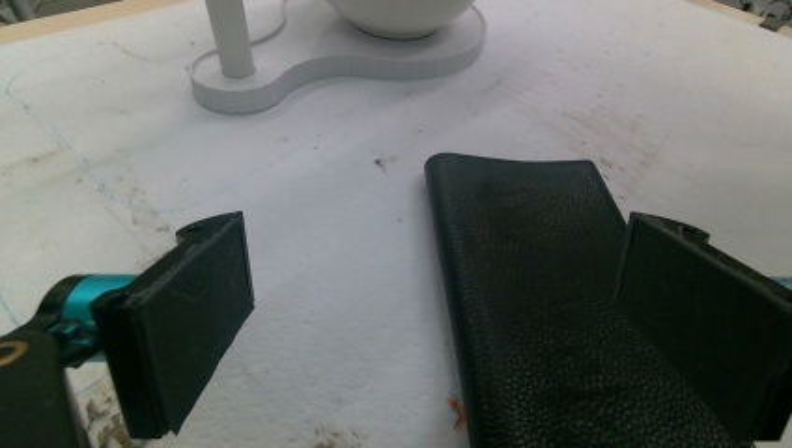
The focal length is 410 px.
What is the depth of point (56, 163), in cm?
20.6
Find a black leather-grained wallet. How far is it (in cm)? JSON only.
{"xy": [578, 379], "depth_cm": 14.2}
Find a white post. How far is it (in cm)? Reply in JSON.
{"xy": [232, 68], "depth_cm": 25.0}
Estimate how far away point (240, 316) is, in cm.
8.0
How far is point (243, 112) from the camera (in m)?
0.252
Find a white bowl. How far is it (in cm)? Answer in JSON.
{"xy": [396, 19], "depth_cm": 28.0}
